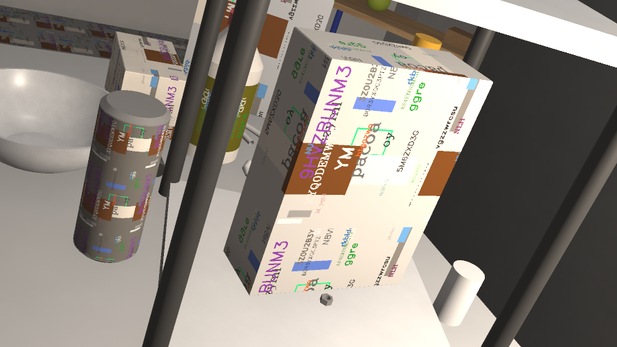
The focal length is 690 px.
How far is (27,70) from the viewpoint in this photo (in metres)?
0.705

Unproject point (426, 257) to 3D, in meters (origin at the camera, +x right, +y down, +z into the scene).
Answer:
(0.125, 0.089, 0.734)

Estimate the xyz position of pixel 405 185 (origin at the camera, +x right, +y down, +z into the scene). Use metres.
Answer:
(0.079, 0.010, 0.568)

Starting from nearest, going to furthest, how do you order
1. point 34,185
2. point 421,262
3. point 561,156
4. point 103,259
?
point 103,259
point 34,185
point 421,262
point 561,156

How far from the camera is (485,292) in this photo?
1136 millimetres

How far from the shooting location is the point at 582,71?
99.5 cm

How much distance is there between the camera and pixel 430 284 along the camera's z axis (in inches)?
27.12

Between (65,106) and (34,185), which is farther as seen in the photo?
(65,106)

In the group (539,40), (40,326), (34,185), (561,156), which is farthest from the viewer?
(561,156)

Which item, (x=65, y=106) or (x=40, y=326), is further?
(x=65, y=106)

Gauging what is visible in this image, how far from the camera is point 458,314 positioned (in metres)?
0.632

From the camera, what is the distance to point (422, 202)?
0.590 metres

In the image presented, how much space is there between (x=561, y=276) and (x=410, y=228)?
19.66 inches

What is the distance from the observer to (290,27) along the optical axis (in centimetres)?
86.3

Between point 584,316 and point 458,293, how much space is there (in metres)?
0.434

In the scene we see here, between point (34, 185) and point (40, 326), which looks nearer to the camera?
point (40, 326)

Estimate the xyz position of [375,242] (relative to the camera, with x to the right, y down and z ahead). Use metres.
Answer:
(0.057, 0.059, 0.591)

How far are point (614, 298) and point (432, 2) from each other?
2.273 ft

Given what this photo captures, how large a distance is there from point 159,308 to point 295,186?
0.434 feet

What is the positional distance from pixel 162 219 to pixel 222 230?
60 mm

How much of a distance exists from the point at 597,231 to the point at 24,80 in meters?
0.752

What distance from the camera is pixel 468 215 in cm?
118.2

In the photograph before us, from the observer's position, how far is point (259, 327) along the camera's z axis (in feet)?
1.726
